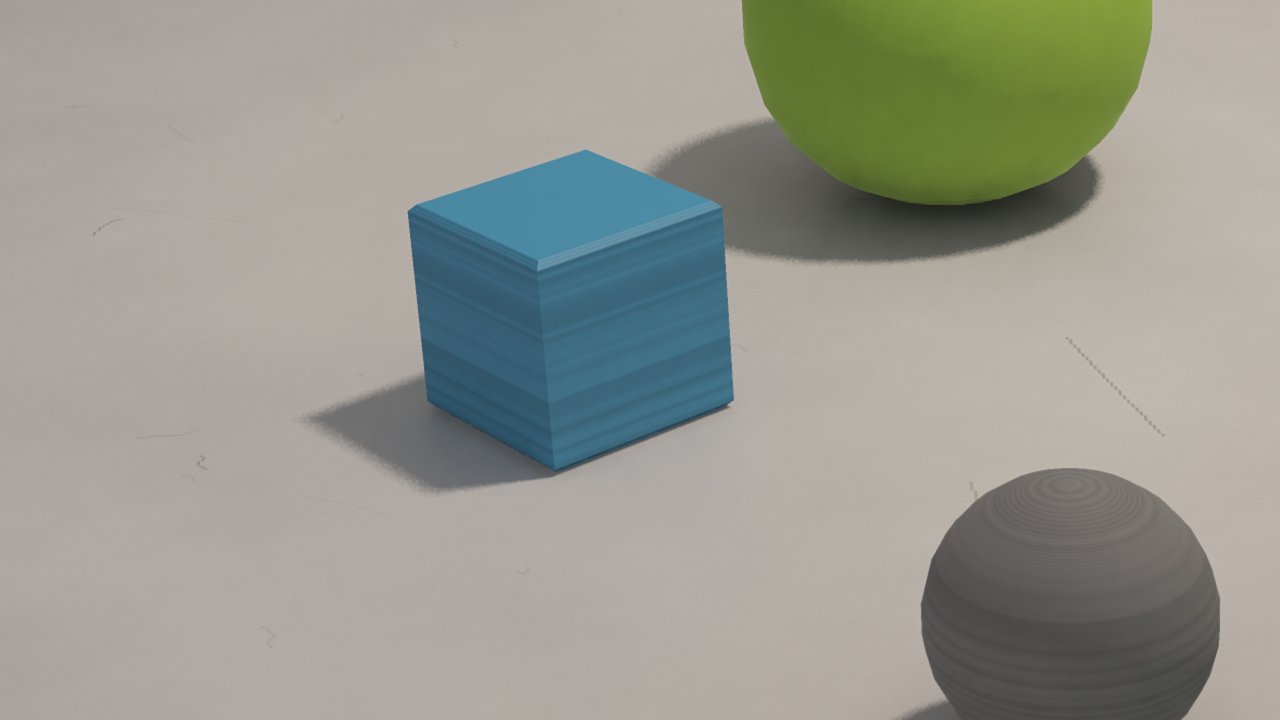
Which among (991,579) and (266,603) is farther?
(266,603)

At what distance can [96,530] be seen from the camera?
535 mm

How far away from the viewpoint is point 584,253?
53.1cm

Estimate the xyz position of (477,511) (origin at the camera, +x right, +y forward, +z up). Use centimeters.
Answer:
(-2.8, 53.1, -2.6)

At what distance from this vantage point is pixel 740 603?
0.496 meters

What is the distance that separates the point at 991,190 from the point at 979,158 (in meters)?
0.013

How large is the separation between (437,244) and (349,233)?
0.347 feet

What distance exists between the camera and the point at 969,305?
1.958ft

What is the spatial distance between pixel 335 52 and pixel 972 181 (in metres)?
0.205

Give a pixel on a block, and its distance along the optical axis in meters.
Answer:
(572, 307), 0.533 meters

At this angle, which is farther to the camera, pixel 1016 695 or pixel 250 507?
pixel 250 507

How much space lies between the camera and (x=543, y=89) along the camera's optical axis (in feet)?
2.388

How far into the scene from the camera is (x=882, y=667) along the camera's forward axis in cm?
47.4

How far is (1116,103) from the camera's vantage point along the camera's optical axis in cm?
62.2

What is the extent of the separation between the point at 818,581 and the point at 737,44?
27.1cm

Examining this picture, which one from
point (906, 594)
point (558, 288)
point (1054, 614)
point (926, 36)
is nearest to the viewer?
point (1054, 614)

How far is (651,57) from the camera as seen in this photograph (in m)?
0.744

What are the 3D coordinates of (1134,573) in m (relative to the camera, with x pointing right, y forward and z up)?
(0.067, 0.423, -0.029)
